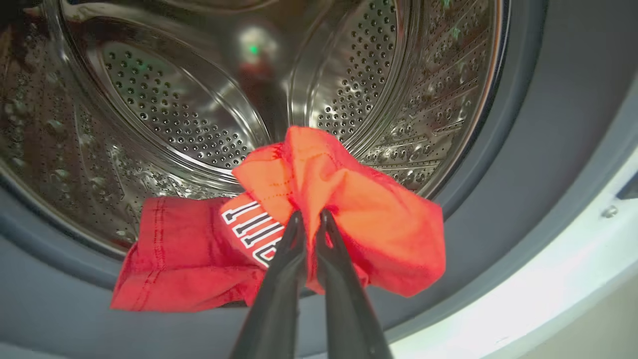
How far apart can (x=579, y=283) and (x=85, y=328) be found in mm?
331

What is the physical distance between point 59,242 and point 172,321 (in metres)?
0.099

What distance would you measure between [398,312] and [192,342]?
150mm

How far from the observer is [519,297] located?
0.176 metres

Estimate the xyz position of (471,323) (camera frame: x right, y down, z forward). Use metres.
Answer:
(0.125, 0.109, 0.196)

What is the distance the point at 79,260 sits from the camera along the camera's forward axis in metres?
0.166

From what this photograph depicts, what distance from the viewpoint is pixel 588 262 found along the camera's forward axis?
15.5 centimetres

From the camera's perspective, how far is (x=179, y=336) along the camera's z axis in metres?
0.169

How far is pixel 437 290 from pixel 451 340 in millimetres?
89

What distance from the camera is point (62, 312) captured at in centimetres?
13.9

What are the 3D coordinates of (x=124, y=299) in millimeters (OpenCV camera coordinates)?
(-133, 73, 159)

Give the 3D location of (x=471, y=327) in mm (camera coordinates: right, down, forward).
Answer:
(126, 113, 197)

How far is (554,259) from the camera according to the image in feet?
0.524

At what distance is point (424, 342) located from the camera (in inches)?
8.22

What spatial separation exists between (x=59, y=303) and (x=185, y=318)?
0.077 m

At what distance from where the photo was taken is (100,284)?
0.165 metres

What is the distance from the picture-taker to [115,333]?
0.151 metres
